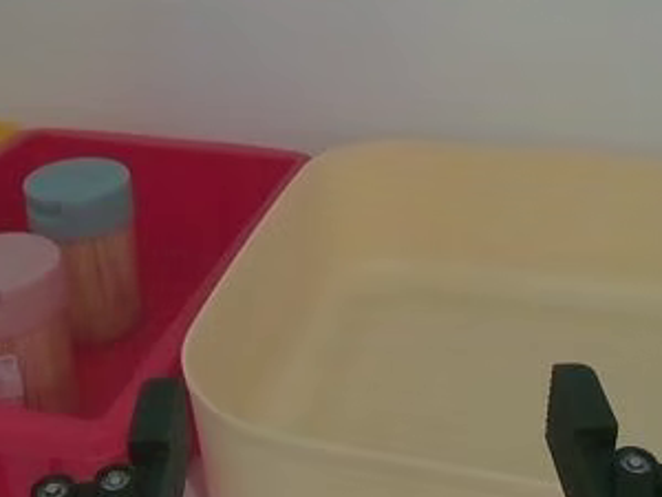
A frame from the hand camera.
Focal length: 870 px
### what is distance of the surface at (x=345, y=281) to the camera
47.7 centimeters

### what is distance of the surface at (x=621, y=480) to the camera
14.5 centimeters

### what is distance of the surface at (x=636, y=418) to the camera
38.5 centimeters

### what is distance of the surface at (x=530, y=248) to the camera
47.7 centimeters

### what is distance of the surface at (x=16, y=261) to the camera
34.2 centimeters

